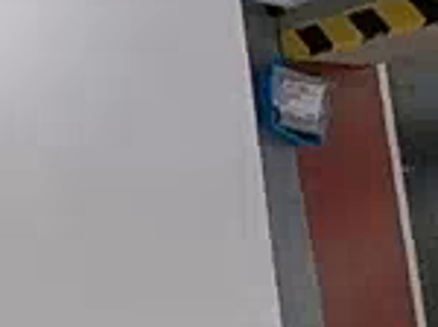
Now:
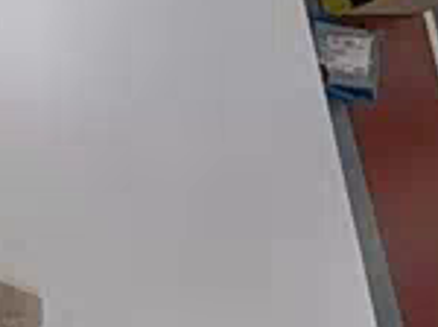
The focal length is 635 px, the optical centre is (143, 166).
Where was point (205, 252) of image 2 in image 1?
[141, 299]
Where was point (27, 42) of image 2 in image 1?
[3, 107]
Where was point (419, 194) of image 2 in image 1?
[356, 237]
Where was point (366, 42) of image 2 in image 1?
[319, 89]
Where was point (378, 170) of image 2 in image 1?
[320, 212]
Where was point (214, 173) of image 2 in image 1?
[155, 230]
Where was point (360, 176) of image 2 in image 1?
[303, 216]
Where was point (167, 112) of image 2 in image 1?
[119, 173]
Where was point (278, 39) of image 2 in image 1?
[225, 111]
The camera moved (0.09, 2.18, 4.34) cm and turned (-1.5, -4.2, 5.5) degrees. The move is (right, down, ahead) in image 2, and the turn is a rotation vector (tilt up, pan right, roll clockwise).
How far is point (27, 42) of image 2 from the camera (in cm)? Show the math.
Match in image 1: (3, 107)
Lens distortion: small
Without the rotation = (3, 107) rotated by (1.5, 4.2, -5.5) degrees = (45, 102)
Shift in y = 102 - 42 = 60 px
Pixels from centre = 102 - 166 = -64 px
Depth = (focal length * move down - pixels from centre * move ahead) / shift = (635 * 2.18 - (-64) * 4.34) / 60 = (1384.3 - (-277.76)) / 60 = 1662.06 / 60 = 27.7 cm
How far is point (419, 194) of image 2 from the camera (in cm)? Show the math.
Match in image 1: (356, 237)
Lens distortion: small
Without the rotation = (356, 237) rotated by (1.5, 4.2, -5.5) degrees = (414, 198)
Shift in x = 414 - 419 = -5 px, too small to triangulate
Estimated depth ~ 233.2 cm
